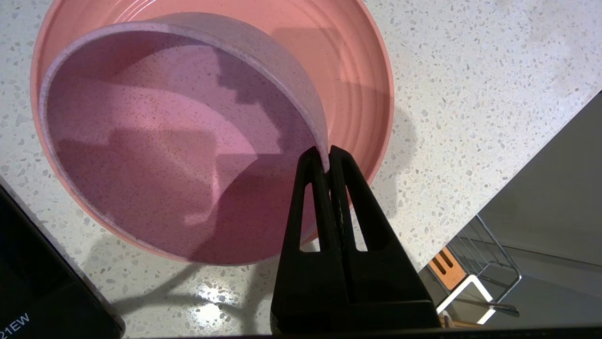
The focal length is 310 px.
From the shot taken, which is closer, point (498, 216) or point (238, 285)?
point (238, 285)

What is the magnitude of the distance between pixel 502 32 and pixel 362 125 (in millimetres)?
166

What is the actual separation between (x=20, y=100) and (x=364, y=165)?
22.2 centimetres

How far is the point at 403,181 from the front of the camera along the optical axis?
0.238 meters

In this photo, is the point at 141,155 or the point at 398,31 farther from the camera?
the point at 398,31

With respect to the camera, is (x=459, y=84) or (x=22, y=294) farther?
(x=459, y=84)

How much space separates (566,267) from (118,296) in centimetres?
73.0

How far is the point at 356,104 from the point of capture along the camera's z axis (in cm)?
21.9

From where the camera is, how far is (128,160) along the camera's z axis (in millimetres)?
163

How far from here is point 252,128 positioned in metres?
0.185

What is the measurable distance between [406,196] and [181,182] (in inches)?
6.43

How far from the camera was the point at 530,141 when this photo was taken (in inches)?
10.10

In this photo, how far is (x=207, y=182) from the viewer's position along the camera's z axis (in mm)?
187

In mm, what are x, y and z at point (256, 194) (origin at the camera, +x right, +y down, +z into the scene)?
(-26, 13, 184)

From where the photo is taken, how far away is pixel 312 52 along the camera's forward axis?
22.5 cm

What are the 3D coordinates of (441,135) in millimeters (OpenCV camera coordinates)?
(115, -30, 245)

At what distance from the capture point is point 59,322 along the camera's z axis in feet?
0.571

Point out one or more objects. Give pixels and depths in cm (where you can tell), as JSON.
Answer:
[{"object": "pink plate", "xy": [362, 94], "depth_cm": 21.8}, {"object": "silver fork", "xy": [495, 306]}, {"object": "pink bowl", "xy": [164, 141], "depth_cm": 17.7}]
